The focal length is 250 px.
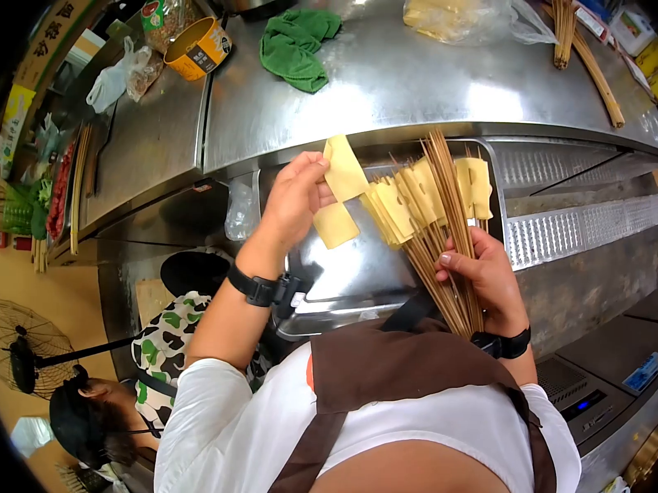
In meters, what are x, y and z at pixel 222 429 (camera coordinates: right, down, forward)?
(-0.094, 0.154, 0.159)

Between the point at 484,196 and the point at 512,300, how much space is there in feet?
0.51

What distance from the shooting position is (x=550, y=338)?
878 mm

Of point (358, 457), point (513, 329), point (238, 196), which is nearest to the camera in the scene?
point (358, 457)

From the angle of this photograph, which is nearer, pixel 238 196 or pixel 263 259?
pixel 263 259

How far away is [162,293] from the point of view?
869 millimetres

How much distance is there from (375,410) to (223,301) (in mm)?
209

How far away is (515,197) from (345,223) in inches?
42.25

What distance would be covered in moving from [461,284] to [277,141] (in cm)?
31.2

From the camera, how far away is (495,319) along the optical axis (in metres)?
0.26

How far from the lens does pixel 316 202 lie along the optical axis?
1.072 ft

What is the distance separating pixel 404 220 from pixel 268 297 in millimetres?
202

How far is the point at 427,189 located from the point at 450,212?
0.07 meters

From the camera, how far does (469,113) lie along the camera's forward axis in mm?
270

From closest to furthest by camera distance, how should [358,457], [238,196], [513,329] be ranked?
[358,457] → [513,329] → [238,196]

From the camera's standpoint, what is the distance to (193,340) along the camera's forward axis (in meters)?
0.28

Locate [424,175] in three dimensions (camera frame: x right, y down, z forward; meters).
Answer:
(0.137, -0.103, 0.338)

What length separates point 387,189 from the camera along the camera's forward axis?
1.103ft

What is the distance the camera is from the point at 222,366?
0.25 metres

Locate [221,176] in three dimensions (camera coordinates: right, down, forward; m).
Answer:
(-0.203, -0.131, 0.430)

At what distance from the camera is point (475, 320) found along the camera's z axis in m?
0.29
